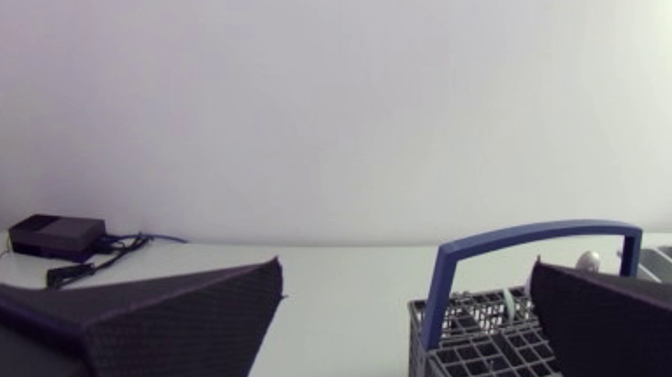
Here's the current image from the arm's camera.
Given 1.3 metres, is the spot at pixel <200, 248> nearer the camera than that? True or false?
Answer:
true
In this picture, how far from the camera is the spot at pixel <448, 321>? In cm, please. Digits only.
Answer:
33.2
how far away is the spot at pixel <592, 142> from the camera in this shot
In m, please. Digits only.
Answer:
0.746
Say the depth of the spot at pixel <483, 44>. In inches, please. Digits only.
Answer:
27.7
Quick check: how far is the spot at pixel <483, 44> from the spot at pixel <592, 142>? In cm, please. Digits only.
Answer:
33.9
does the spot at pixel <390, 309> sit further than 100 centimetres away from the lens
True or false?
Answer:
false
